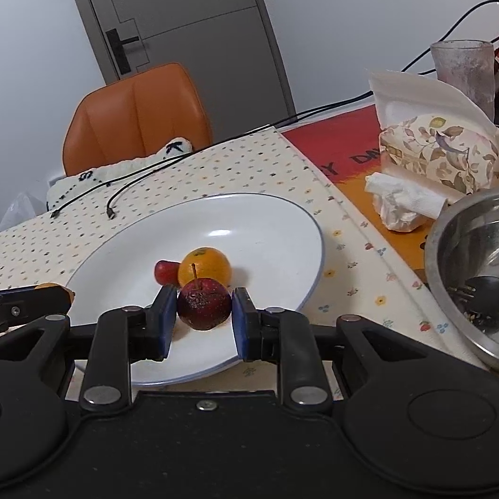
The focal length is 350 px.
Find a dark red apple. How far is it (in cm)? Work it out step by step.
Location: (202, 299)
Endpoints: (204, 278), (204, 330)
Size in pixels = 330 - 278 = 52 px
Actual size ≈ 2.1 cm
Distance from the camera = focal length * actual size / size in pixels = 350 * 2.1 / 52 = 14.1 cm
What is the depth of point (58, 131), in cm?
167.8
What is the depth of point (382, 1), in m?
0.740
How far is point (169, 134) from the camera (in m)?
0.932
